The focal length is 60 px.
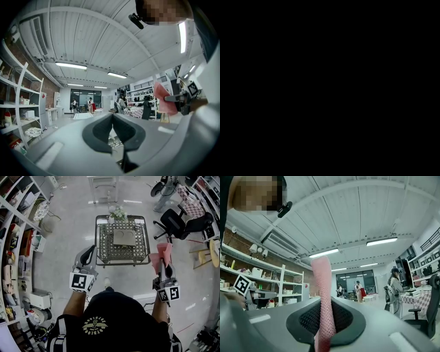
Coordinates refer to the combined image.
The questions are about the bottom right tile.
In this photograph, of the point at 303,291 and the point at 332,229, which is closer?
the point at 332,229

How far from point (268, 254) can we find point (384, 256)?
611.4cm

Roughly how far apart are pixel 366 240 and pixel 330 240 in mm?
1376

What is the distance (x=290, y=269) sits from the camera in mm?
2812

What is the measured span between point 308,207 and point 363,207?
49.82 inches

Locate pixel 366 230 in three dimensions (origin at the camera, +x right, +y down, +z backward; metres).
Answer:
(1.199, -1.079, -1.844)

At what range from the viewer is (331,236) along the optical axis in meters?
2.075

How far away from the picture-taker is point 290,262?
2.881 m

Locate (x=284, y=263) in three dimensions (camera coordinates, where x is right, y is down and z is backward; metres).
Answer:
(-2.042, -0.020, -2.586)

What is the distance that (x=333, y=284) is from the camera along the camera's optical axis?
5770 millimetres

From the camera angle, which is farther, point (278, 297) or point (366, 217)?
point (278, 297)

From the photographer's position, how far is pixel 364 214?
1.316 metres

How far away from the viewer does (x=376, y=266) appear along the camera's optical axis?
15.471ft

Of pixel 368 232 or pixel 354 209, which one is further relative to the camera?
pixel 368 232

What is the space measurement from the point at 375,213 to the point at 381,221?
1.232 feet

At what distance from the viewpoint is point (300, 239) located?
81.86 inches

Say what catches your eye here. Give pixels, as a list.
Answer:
- cloth [324, 298]

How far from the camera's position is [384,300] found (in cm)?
327.4
